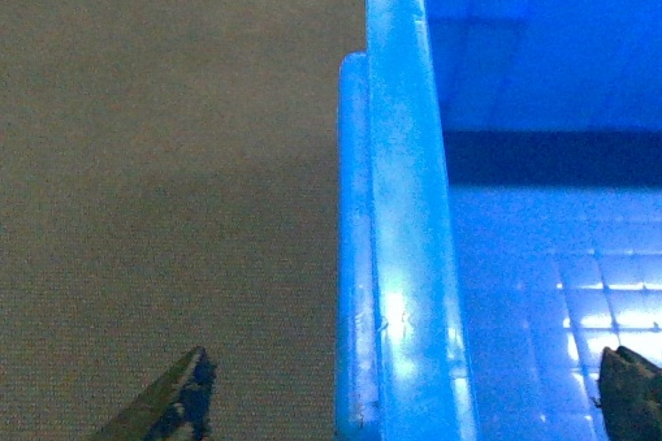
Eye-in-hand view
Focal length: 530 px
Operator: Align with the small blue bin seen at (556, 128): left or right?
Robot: Right, as far as I can tell.
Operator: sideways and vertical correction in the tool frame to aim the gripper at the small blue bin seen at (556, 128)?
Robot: The gripper should go 10.8 centimetres right and 2.8 centimetres down.
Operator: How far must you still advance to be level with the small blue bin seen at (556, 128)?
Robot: The small blue bin seen at (556, 128): 24.0 centimetres.
